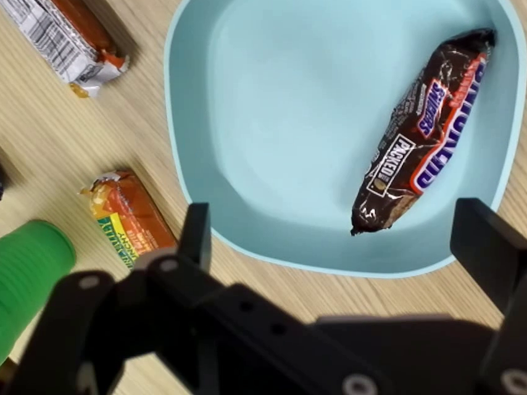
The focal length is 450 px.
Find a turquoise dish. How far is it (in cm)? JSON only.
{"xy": [293, 86], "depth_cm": 26.9}
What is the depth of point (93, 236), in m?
0.379
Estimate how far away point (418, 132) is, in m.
0.234
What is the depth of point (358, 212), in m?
0.258
